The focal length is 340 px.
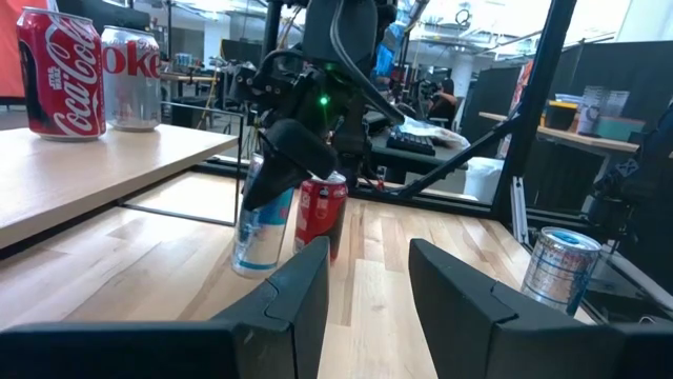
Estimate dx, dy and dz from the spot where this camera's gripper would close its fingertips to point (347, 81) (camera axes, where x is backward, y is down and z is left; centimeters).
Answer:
(-23.0, -13.0, 0.2)

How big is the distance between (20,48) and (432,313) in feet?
1.399

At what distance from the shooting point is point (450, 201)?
0.810 meters

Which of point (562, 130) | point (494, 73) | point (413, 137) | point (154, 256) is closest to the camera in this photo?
point (154, 256)

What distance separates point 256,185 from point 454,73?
458.0cm

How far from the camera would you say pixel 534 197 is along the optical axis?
8.947ft

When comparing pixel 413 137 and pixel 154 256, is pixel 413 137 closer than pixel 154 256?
No

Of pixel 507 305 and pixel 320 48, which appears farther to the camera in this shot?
pixel 320 48

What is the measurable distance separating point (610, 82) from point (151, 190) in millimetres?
2891

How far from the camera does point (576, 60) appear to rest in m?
2.642

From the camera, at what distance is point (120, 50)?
1.321ft

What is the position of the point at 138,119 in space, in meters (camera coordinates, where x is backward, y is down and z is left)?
(-0.435, -0.094, 0.259)

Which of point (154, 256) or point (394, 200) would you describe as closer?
point (154, 256)

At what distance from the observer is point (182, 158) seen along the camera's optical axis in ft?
1.188

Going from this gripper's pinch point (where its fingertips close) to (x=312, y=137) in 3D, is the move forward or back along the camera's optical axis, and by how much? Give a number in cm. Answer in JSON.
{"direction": "forward", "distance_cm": 17.7}

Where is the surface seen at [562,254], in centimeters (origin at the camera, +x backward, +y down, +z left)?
(-31.9, 5.8, -21.1)

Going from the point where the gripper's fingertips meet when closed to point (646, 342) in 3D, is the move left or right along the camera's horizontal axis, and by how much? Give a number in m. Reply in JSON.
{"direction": "right", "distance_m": 0.022}

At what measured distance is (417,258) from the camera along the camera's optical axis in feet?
0.310

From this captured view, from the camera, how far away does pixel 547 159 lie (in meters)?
2.630

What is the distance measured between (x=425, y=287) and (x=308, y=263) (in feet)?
0.104

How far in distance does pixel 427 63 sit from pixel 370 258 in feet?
14.342

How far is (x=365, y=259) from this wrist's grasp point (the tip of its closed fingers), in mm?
415

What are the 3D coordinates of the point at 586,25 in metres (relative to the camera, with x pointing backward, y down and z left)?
(-3.437, -1.703, -2.519)

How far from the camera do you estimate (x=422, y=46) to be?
4.331m

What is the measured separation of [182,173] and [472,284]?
0.795 metres

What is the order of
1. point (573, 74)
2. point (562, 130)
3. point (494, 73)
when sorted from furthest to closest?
point (494, 73) > point (573, 74) > point (562, 130)

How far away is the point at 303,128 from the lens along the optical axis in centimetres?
28.3
